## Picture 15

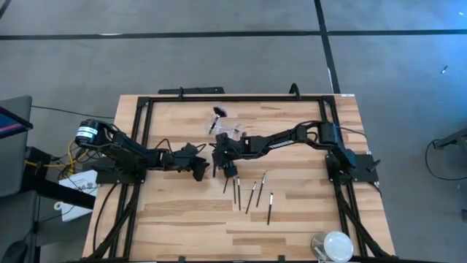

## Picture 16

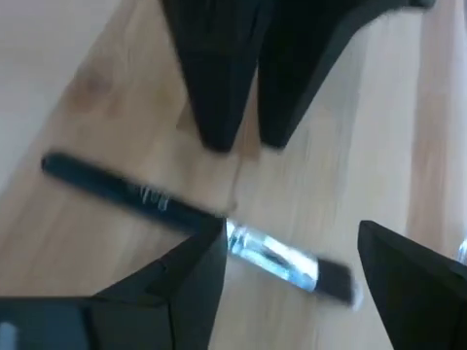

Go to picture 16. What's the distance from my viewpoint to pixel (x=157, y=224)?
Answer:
About 4.8 in.
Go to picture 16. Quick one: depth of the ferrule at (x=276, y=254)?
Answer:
About 5.1 in.
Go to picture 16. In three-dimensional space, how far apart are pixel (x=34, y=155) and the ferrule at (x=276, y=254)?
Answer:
About 3.8 in.
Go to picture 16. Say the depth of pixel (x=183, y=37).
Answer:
About 3.8 in.
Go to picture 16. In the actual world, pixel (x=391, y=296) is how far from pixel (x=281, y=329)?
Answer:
About 2.3 in.
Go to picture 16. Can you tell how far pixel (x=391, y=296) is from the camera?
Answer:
About 3.1 in.
